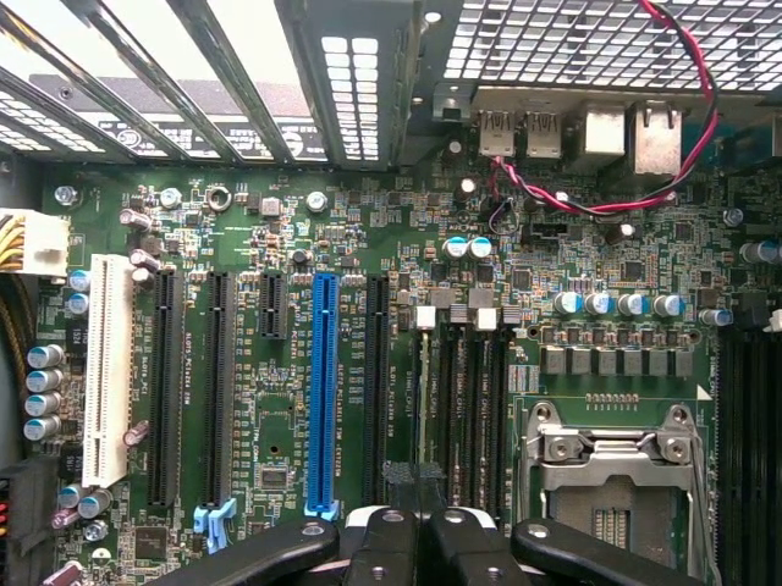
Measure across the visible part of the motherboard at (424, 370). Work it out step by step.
Real size ≈ 26.6 cm
Edges: (59, 374), (717, 367)
Size in the image = √((717 - 59)² + (374 - 367)²) = 658 px
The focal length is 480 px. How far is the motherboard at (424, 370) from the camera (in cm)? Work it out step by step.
Depth = focal length · real size / size in the image = 480 · 26.6 / 658 = 19.4 cm
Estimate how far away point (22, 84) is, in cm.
12.9
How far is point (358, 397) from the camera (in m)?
0.192
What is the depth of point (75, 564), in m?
0.186
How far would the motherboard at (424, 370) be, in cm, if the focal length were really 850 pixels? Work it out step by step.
Depth = focal length · real size / size in the image = 850 · 26.6 / 658 = 34.4 cm
